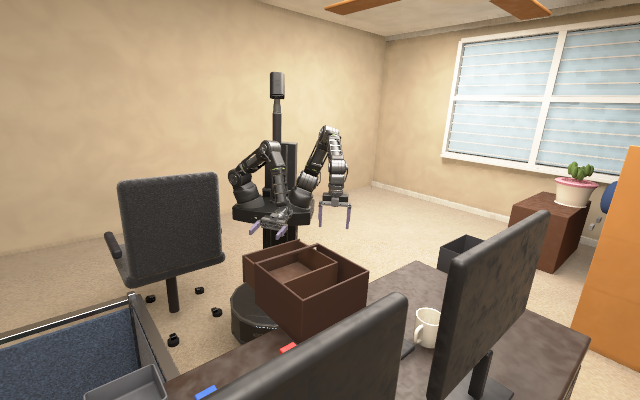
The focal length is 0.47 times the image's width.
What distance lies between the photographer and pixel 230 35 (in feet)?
12.49

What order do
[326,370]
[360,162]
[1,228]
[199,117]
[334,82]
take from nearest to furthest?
[326,370] < [1,228] < [199,117] < [334,82] < [360,162]

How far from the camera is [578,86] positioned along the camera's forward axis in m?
3.62

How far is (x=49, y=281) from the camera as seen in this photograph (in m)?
2.59

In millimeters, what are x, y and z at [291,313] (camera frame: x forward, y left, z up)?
(976, 89, -355)

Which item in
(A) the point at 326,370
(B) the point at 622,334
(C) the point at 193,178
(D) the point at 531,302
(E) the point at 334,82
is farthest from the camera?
(E) the point at 334,82

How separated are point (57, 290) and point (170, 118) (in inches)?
80.28

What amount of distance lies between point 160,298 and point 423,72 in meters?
4.91

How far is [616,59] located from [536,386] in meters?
4.12

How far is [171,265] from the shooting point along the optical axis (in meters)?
1.85

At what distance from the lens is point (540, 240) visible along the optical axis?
819 mm

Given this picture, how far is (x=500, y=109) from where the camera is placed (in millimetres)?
4279

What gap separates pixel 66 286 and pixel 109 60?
85.66 inches

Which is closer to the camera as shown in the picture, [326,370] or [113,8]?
[326,370]

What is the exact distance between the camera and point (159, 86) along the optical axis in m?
3.45

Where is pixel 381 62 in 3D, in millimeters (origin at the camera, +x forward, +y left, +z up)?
(5621, -1109, 2480)

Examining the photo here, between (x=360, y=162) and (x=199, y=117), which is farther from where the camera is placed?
(x=360, y=162)

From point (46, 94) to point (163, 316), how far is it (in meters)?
2.38

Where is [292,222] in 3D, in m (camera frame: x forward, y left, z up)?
(1.760, 0.155, -0.127)

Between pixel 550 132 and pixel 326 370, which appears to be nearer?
pixel 326 370

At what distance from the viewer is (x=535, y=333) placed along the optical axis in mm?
1077

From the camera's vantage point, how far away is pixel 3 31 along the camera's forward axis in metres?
2.61

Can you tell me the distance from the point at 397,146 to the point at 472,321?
17.631 feet
